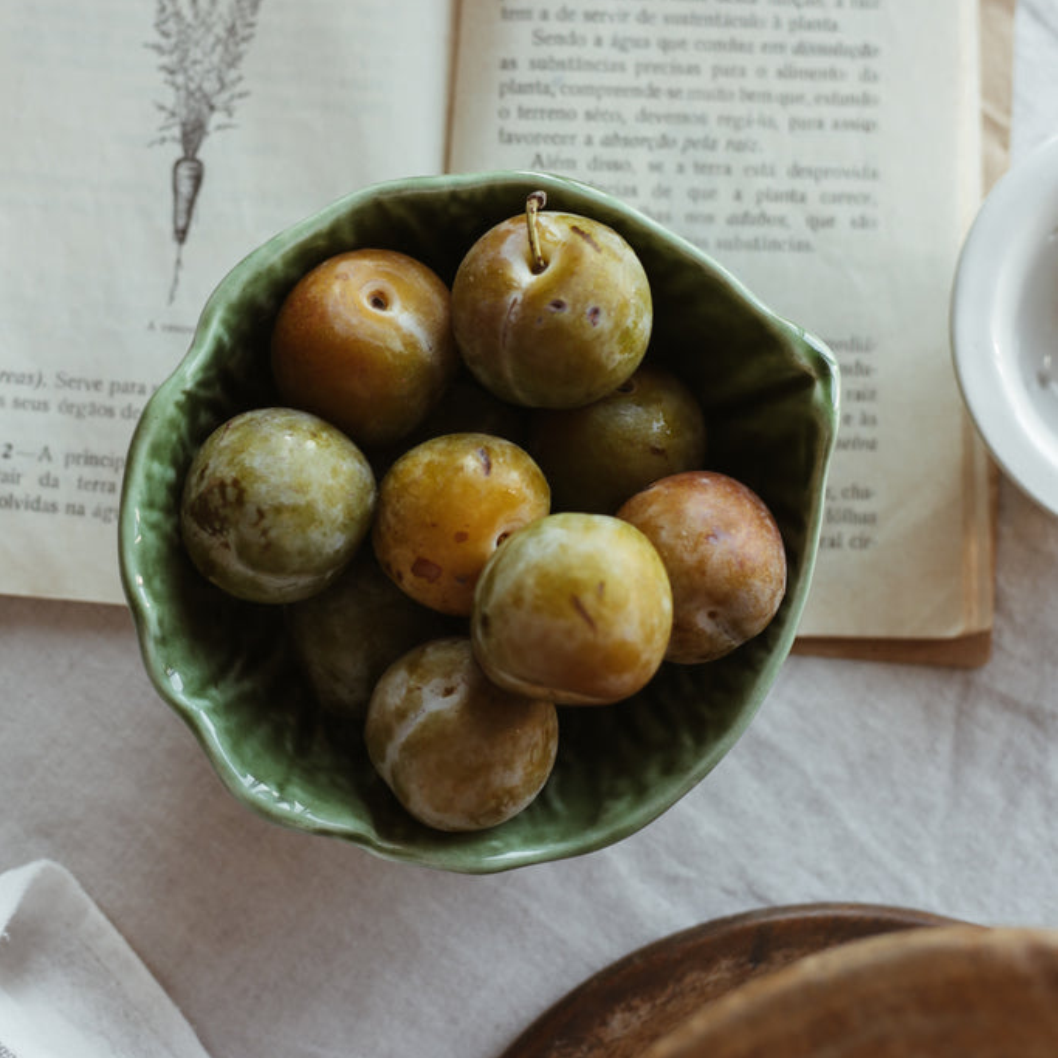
Along the camera's viewing axis, the green ceramic bowl seen at (597, 742) is 47 cm out.
The physical width of the green ceramic bowl seen at (597, 742) comes out to 15 cm.
In reality, the pile of plum seen at (482, 507) is 11 cm wide.
A grasp on the green plum seen at (550, 309) requires a jaw opening of about 4 cm.
